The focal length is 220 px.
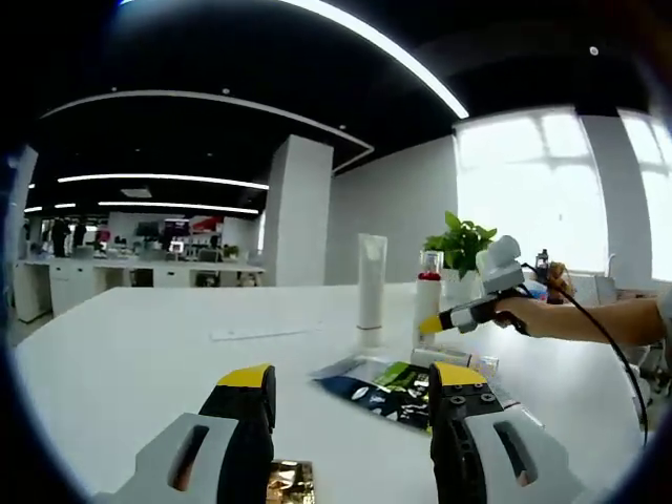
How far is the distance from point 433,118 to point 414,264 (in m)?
1.83

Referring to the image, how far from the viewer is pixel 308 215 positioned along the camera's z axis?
2.94 metres

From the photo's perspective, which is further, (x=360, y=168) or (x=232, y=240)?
(x=232, y=240)

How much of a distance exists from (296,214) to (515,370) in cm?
288.3

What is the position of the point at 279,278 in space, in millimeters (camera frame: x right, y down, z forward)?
(-851, 192, 2756)

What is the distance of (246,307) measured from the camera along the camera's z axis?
0.54 metres

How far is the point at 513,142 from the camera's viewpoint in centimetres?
154.8

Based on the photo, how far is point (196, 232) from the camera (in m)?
3.83

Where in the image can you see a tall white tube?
(369,280)

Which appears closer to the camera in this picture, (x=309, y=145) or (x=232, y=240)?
(x=309, y=145)

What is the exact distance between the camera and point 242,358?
26.1cm

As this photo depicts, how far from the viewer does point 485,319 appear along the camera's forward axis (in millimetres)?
270

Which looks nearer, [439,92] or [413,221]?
[439,92]

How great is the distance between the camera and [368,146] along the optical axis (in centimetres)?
277.8

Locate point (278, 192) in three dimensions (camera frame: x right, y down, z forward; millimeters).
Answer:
(-898, -946, 2757)

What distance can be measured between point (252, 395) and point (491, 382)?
267mm

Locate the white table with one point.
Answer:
(126, 356)

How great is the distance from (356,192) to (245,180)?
89.85 inches

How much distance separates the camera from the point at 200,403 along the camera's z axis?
146 millimetres

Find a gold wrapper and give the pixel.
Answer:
[286,479]
